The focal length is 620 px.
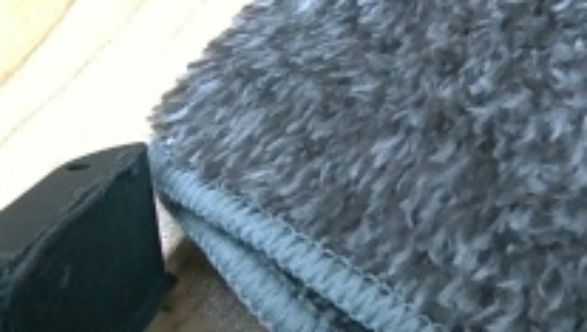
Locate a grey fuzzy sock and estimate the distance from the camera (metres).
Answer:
(514, 109), 0.094 metres

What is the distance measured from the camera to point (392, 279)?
0.094 meters

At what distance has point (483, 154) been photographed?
0.309 ft

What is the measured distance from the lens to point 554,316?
87 mm

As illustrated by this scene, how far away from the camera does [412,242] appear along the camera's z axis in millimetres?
94

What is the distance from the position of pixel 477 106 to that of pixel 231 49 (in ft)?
0.128

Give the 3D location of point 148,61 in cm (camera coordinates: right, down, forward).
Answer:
(-2.7, -2.0, 12.3)

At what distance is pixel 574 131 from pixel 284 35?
0.155ft

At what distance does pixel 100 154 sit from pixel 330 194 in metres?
0.033

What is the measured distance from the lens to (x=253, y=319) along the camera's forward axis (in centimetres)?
11.1

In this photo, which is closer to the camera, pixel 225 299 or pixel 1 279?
pixel 1 279

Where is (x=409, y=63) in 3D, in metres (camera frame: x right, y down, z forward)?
(0.020, -0.017, 0.102)

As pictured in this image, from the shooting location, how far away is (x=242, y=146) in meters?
0.089

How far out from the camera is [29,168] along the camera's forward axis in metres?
0.115

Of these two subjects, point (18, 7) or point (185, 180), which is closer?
point (185, 180)

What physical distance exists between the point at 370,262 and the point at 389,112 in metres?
0.025

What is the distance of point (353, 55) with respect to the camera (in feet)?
0.345

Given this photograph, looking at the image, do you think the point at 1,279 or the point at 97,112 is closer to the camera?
the point at 1,279
